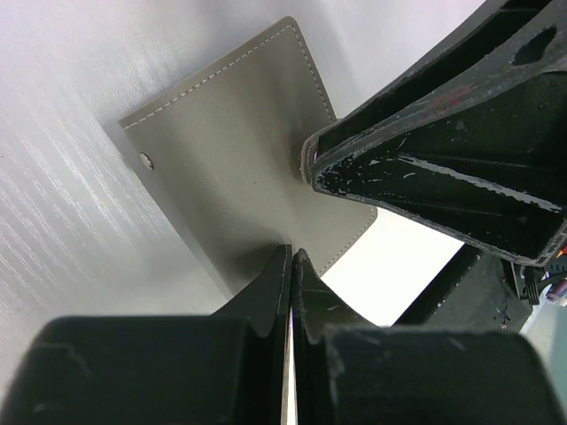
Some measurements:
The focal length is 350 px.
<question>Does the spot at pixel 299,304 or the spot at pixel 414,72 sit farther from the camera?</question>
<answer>The spot at pixel 414,72.</answer>
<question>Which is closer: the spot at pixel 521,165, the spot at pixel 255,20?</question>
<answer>The spot at pixel 521,165.</answer>
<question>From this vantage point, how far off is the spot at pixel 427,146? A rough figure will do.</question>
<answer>~108 mm.</answer>
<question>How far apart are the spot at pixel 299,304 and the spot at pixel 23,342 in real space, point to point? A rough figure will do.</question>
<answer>~95 mm.</answer>
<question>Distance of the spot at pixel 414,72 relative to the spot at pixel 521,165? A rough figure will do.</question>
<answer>~45 mm.</answer>
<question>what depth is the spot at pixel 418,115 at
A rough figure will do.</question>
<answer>~99 mm.</answer>
